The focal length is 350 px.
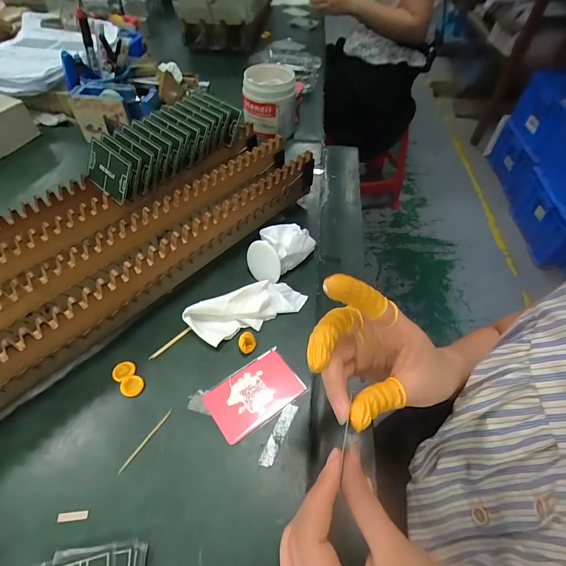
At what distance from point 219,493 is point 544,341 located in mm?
279

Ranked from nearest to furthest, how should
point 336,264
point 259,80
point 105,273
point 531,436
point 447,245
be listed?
point 531,436
point 105,273
point 336,264
point 259,80
point 447,245

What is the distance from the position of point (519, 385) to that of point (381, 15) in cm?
115.3

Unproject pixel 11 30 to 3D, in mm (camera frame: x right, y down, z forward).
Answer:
(-599, -556, 762)

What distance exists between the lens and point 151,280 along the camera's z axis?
0.36 metres

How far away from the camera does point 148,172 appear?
0.40 m

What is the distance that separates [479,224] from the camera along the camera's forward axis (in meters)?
1.64

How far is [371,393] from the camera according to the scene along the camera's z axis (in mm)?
234

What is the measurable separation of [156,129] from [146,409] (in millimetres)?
323

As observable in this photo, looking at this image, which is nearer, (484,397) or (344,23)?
(484,397)

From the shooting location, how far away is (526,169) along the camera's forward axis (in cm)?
171.0

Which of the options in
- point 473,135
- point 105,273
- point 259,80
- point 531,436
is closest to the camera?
point 531,436

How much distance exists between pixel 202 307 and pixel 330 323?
17.7 centimetres

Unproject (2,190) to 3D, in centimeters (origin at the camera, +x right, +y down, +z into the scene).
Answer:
(-42.2, -13.9, 52.0)

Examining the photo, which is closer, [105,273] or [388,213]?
[105,273]

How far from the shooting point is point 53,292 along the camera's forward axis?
340 mm

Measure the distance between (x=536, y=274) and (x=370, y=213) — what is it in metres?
0.72

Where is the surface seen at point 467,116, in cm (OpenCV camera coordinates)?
(108.3, -97.7, 203.0)

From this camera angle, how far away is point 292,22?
99.8 centimetres

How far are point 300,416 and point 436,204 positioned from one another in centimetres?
165.1

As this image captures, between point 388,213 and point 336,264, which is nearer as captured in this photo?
point 336,264

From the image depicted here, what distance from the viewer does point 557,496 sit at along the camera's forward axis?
0.21m

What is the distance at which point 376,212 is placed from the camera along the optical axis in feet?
5.35
